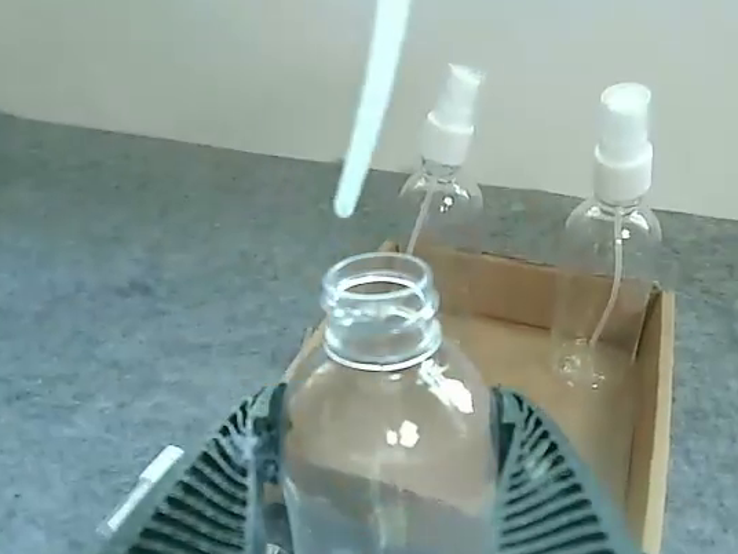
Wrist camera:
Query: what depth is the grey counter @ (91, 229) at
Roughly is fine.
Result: It's roughly 45 cm from the lens.
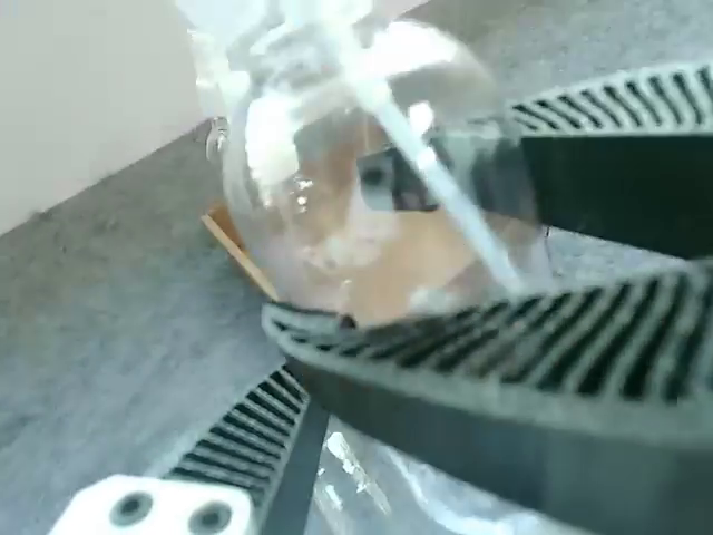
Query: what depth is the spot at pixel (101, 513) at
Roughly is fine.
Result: It's roughly 7 cm from the lens.
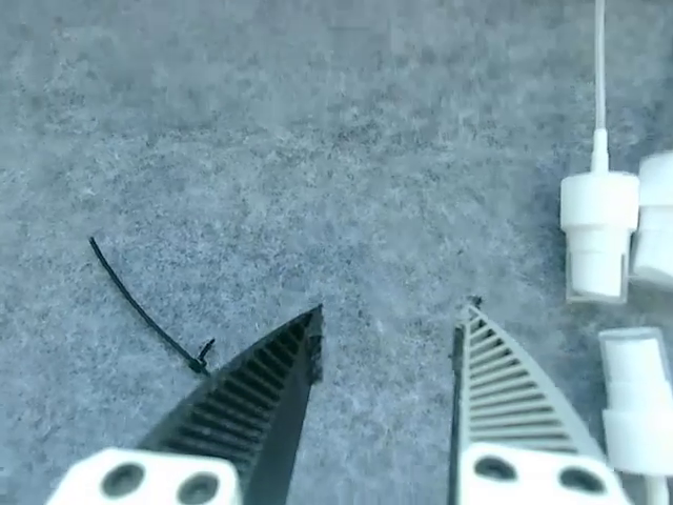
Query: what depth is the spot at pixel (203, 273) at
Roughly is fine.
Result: It's roughly 18 cm from the lens.
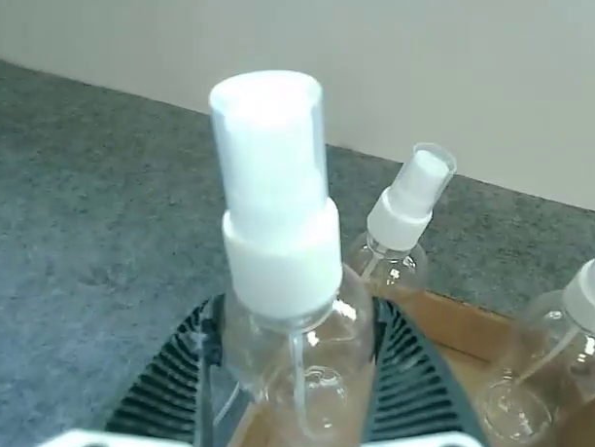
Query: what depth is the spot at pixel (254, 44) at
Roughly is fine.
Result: It's roughly 37 cm from the lens.
